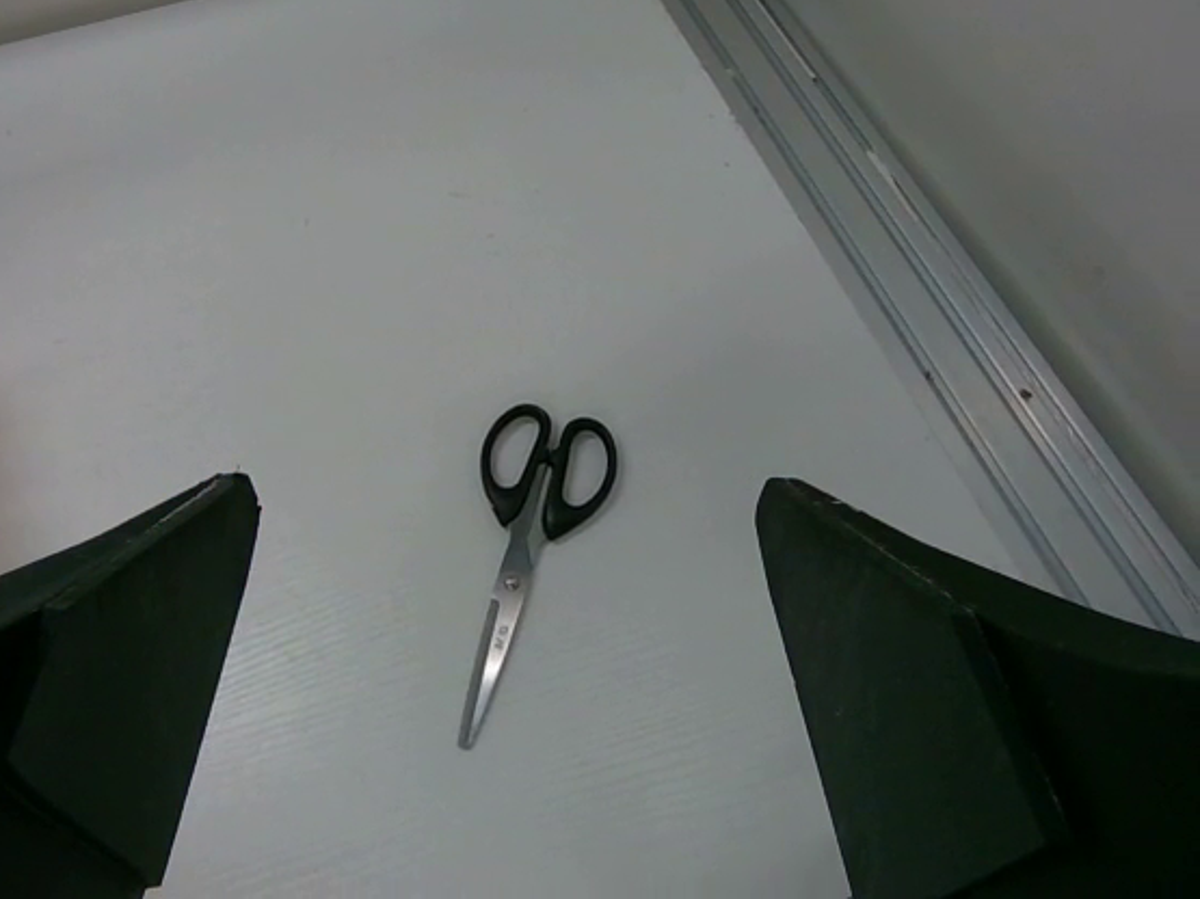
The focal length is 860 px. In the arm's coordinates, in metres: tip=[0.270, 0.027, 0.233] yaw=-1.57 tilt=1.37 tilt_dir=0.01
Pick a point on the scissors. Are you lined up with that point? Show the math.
Scissors: pixel (515, 500)
Going straight down, the gripper lands at: (534, 707)
Offset right in the picture ≈ -0.007 m
Offset up in the picture ≈ 0.091 m
Picture right, in the arm's axes = (cos(yaw), sin(yaw)) = (cos(-1.57), sin(-1.57)) = (0.001, -1.000)
Picture up, in the arm's axes = (-sin(yaw), cos(yaw)) = (1.000, 0.001)
Move = offset right × picture right + offset up × picture up = -0.007 × (0.001, -1.000) + 0.091 × (1.000, 0.001) = (0.091, 0.007) m
Goal = tip + move = (0.270, 0.027) + (0.091, 0.007) = (0.361, 0.034) m
Length of the move = √(0.091² + 0.007²) = 0.091 m
Lined up (within 0.02 m)? 0.091 ≥ 0.02, so no
